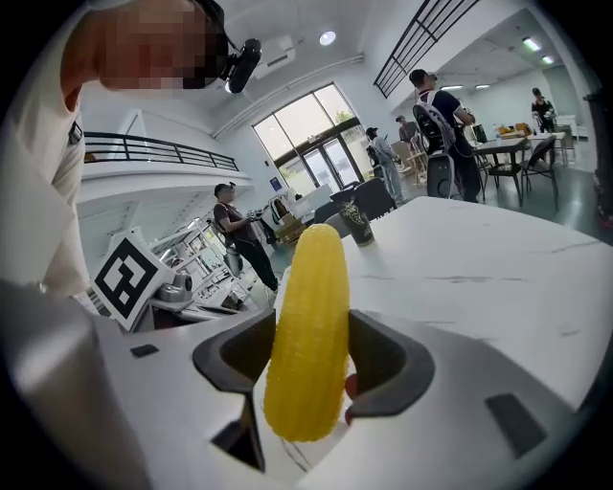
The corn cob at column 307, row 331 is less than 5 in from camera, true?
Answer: yes
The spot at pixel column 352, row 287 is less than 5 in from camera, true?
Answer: no
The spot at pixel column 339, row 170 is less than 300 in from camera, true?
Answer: yes
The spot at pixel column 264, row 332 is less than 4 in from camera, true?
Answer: yes
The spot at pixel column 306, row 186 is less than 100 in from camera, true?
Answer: no
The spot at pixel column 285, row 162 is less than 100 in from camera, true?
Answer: no
